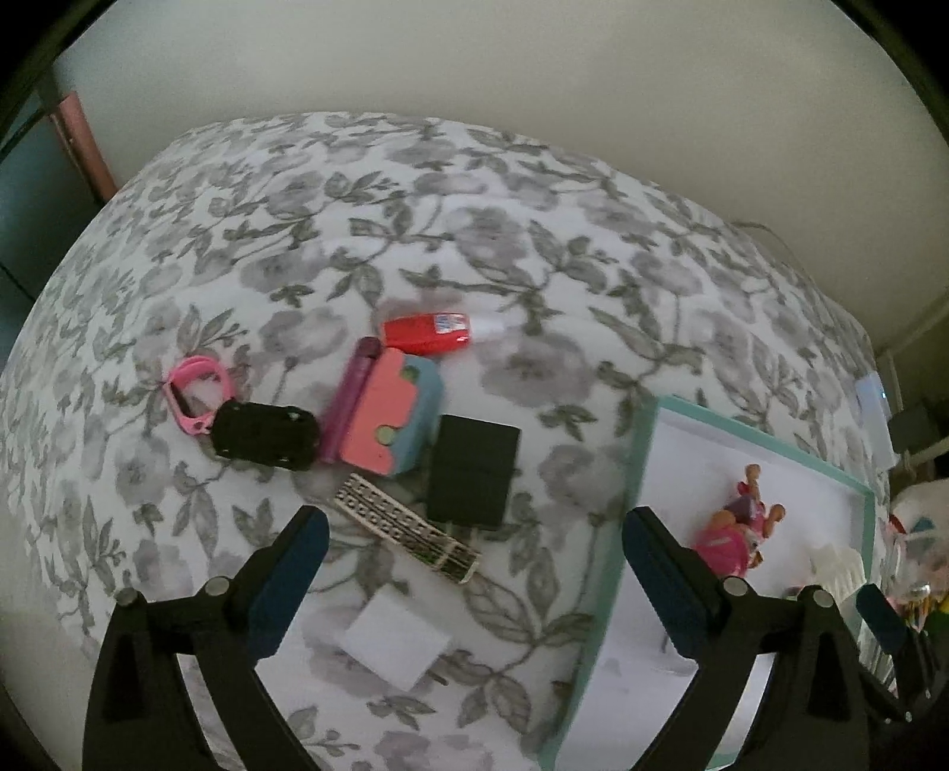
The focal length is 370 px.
Query: What is the longest dimension of the red tube, in inches?
Result: 3.0
Query: At what distance from the camera does the black box appear, in inches?
Result: 6.9
Query: Give the depth of the white square block relative to the camera. In inches, please.
Result: 5.7
Query: Who's closer to the camera, the studded strip or the floral bedspread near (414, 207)?
Result: studded strip
Query: How far apart are the red tube near (427, 334) and the black box near (473, 471) in real space, point to point, in inches?
Result: 3.5
